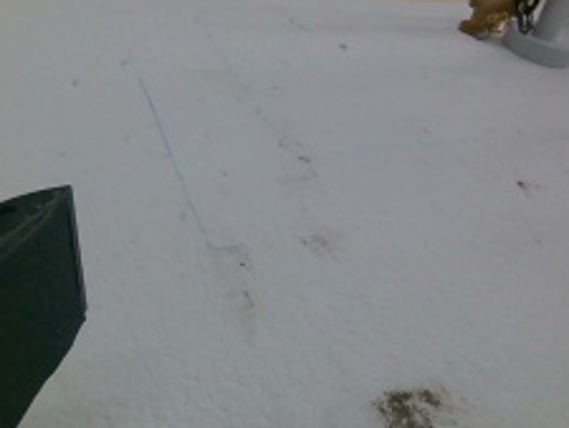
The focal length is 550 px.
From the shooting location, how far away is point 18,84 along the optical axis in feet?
0.84

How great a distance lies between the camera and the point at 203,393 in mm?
160

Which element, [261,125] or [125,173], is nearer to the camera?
[125,173]

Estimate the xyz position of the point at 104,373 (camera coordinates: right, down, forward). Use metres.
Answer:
(-0.051, 0.045, 0.158)

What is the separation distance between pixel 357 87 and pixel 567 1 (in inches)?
8.16

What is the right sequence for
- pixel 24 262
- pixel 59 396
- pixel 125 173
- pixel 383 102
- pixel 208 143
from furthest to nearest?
pixel 383 102, pixel 208 143, pixel 125 173, pixel 59 396, pixel 24 262

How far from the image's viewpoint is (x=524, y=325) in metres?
0.20

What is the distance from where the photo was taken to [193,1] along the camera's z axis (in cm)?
37.4

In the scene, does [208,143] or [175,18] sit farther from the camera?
[175,18]

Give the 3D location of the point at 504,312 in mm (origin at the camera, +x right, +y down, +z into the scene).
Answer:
(82, 37, 207)

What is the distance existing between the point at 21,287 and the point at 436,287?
0.17 meters

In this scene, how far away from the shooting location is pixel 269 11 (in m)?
0.39

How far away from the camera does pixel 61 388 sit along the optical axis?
153 mm

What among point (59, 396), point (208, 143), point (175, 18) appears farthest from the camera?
point (175, 18)

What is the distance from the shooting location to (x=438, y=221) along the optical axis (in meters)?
0.24

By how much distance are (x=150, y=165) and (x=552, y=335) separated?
17.0cm

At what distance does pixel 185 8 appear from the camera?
36.2 cm

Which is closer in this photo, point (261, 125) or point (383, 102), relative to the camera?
point (261, 125)

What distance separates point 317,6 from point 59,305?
383 mm

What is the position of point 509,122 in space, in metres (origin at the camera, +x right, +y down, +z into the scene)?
(0.136, -0.056, 0.328)

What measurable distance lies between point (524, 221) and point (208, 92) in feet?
0.55

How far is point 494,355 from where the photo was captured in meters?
0.19

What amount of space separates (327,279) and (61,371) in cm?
9.3
